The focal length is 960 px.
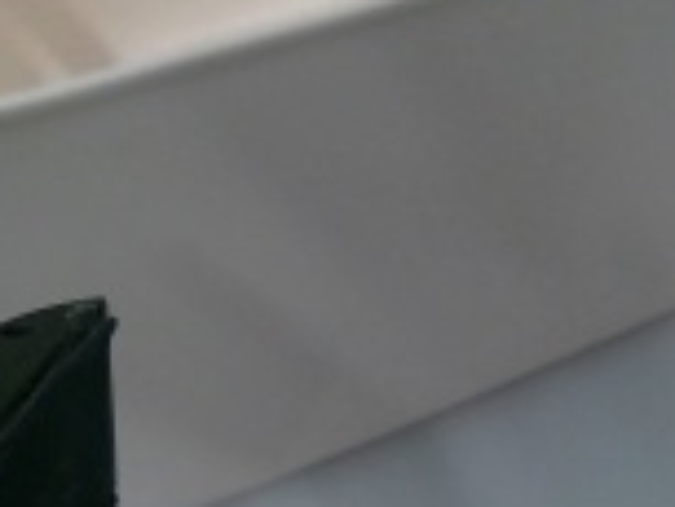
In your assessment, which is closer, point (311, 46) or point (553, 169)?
point (311, 46)

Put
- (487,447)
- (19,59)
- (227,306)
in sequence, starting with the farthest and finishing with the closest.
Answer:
(19,59) → (487,447) → (227,306)

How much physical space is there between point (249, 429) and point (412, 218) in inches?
2.66

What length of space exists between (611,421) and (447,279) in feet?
0.287

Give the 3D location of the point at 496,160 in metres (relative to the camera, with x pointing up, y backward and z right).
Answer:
(0.015, -0.159, 0.026)

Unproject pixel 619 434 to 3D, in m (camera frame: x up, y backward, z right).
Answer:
(-0.047, -0.245, 0.073)

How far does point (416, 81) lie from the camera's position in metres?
0.134

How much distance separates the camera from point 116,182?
0.415ft

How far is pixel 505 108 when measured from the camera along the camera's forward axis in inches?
5.83

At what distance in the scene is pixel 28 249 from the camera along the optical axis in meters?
0.135

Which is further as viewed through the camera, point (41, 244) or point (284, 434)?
point (284, 434)

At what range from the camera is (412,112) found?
139 millimetres

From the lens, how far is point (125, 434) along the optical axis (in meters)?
0.191

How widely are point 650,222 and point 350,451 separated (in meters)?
0.094

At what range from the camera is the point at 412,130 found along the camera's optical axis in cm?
14.3

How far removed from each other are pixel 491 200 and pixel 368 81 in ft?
0.156

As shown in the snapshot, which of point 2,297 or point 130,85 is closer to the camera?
point 130,85

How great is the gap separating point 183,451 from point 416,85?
4.13 inches

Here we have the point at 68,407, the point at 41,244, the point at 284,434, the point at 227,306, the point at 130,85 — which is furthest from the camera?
the point at 284,434

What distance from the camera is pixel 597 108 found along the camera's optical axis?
160 millimetres

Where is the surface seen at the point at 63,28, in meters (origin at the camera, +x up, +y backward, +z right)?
(0.071, -0.305, -0.086)

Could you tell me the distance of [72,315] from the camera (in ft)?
0.295

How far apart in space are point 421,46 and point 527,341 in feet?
0.379
